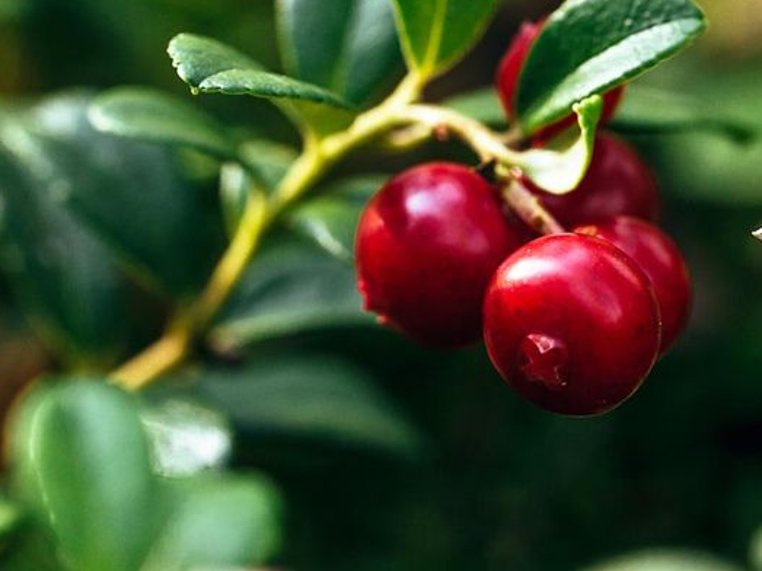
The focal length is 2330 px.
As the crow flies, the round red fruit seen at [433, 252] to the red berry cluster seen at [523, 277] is 6 mm.
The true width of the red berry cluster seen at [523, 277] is 15 mm.
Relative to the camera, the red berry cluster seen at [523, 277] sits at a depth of 95 mm.
